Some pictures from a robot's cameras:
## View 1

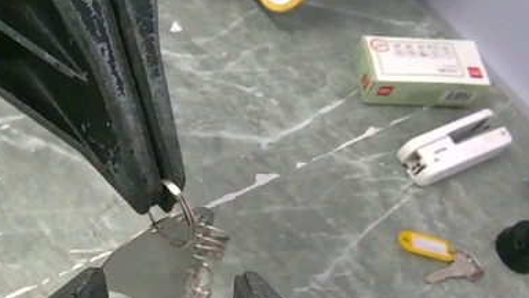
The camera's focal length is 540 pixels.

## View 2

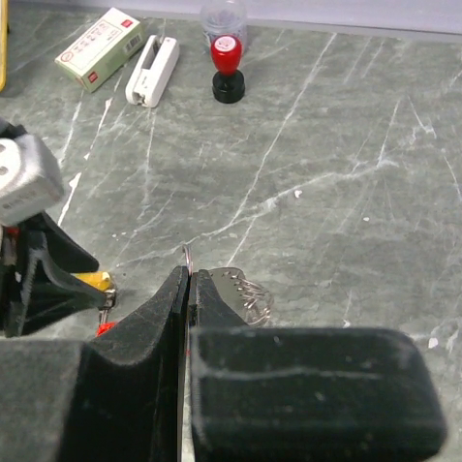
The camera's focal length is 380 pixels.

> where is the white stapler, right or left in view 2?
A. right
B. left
B
